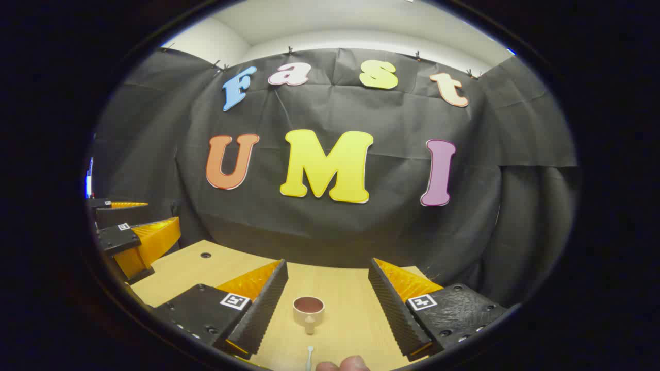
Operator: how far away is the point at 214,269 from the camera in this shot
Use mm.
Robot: 455 millimeters
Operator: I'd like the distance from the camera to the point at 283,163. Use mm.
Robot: 664 millimeters
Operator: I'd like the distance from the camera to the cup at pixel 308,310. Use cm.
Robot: 32.4 centimeters
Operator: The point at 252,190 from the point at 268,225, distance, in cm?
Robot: 18.3 centimeters
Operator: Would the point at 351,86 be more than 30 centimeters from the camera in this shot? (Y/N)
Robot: Y
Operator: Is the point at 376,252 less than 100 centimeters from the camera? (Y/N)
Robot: Y
